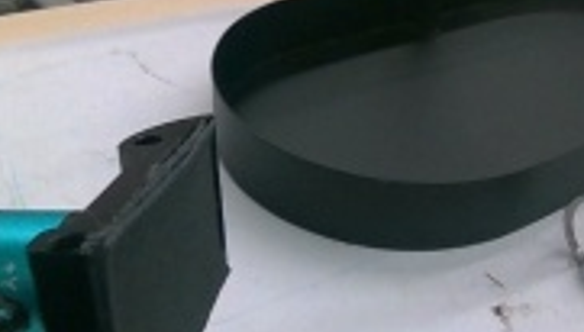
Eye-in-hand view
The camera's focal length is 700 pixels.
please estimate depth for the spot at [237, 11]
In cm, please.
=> ~39.0cm
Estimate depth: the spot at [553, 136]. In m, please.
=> ~0.297m
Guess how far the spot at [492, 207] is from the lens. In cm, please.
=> ~23.2cm
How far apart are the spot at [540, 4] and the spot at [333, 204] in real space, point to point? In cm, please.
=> ~24.7cm
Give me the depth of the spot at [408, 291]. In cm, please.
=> ~22.5cm
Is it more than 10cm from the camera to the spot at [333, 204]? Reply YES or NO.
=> YES
